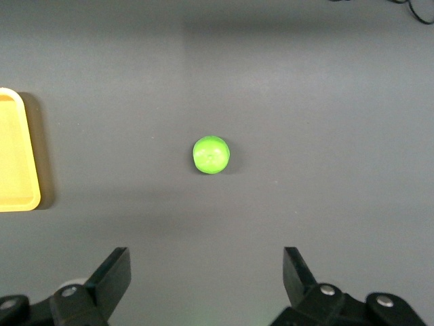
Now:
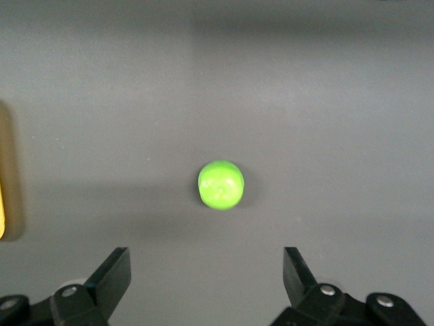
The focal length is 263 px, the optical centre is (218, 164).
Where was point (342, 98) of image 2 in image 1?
[306, 82]
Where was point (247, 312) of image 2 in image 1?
[237, 261]
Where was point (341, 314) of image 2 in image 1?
on the gripper
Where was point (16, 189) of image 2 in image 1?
[47, 166]
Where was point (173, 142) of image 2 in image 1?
[172, 123]
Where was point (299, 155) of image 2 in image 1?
[274, 129]
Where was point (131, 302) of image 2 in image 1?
[143, 256]
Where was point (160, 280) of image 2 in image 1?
[166, 237]
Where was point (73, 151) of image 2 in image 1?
[91, 134]
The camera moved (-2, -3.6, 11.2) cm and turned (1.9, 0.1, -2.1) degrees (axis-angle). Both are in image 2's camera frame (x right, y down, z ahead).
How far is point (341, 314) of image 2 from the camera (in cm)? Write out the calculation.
In image 1: it moves with the camera, so can't triangulate
Estimated depth ≈ 9.6 cm
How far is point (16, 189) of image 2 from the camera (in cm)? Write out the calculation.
In image 1: (47, 166)
Lens distortion: small
With the camera's turn undone = (47, 166) rotated by (-1.9, -0.1, 2.1) degrees = (46, 168)
Parallax in x = 46 − 16 = 30 px
Pixels from centre = 46 − 218 = -172 px
Depth = (focal length × move right − pixels from centre × move ahead) ÷ parallax = (263 × (-2) − (-172) × 11.2) ÷ 30 = (-526 − (-1926.4)) ÷ 30 = 1400.4 ÷ 30 = 46.7 cm
